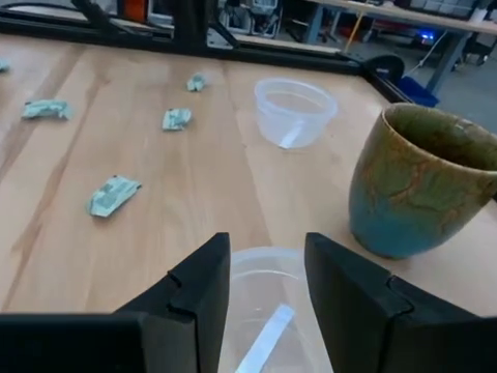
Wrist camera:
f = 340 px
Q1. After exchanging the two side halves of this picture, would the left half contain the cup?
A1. Yes.

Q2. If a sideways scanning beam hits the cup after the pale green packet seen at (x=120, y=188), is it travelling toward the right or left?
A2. Right.

